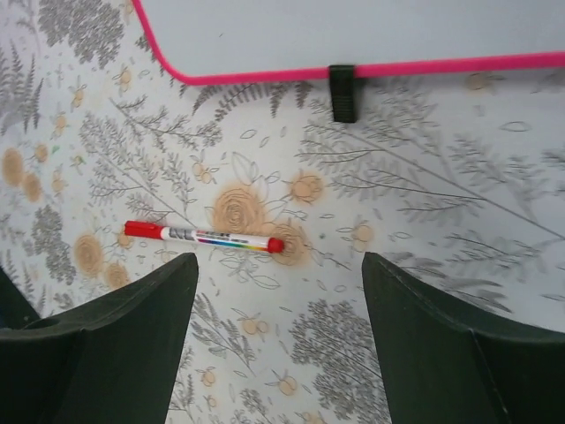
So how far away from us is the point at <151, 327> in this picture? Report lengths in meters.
0.100 m
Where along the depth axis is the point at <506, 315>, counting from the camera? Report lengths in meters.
0.175 m
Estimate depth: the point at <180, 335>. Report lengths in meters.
0.129 m
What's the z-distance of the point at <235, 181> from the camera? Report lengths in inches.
9.5 in
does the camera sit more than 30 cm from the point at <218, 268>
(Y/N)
N
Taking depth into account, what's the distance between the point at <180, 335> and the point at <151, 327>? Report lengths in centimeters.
3.1 cm
